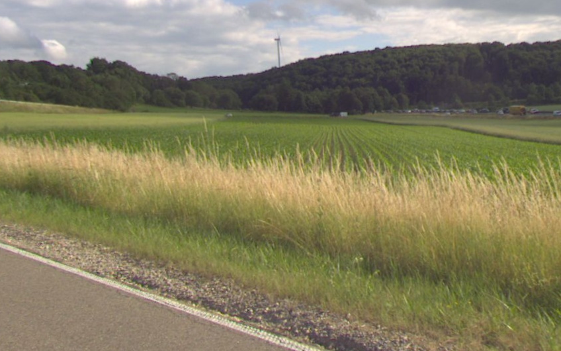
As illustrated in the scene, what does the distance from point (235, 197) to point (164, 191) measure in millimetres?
2438

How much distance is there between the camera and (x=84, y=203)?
11.9 m

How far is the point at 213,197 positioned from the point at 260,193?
0.68 metres

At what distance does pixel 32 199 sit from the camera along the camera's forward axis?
40.6 ft

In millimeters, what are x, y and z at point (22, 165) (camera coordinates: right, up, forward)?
(-5157, 256, 14150)

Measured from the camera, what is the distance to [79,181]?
1221 centimetres

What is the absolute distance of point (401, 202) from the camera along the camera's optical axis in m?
8.88

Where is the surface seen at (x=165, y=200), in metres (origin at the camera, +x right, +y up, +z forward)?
(-1.72, -0.34, 10.44)

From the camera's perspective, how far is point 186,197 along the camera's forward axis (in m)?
9.85

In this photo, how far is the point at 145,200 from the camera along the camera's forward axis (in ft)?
36.4

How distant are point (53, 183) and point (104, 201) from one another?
2171mm

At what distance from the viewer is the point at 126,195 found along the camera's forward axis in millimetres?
11443

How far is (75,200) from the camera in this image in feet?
40.2

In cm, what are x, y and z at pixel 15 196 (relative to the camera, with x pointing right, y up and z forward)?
(-487, -32, 1311)

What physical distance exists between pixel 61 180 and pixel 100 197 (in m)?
1.93

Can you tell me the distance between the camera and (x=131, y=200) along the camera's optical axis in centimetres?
1078
